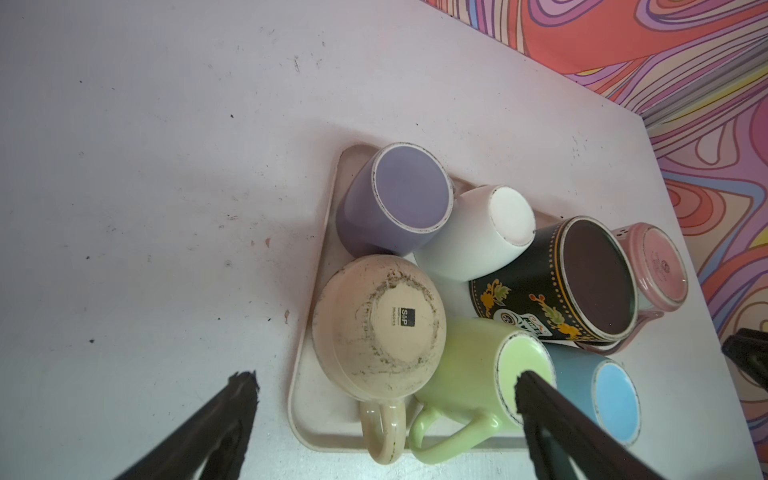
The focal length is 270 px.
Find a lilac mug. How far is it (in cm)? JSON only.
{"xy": [396, 205], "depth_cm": 20.1}
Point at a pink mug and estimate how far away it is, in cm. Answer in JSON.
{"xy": [652, 252], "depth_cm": 27.0}
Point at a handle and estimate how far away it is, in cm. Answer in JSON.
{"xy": [382, 417], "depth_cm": 17.9}
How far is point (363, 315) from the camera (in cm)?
16.6
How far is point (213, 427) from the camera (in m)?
0.07
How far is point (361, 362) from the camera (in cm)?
16.2
